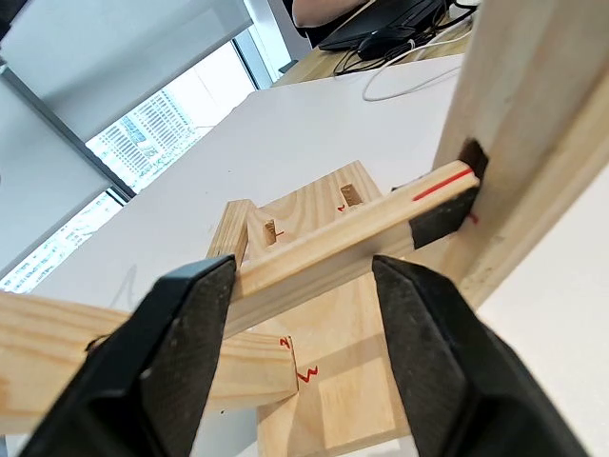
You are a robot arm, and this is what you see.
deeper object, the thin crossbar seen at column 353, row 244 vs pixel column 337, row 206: pixel column 337, row 206
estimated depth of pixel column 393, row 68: 40.4cm
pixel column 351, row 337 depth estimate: 18.0cm
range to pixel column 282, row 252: 10.3cm
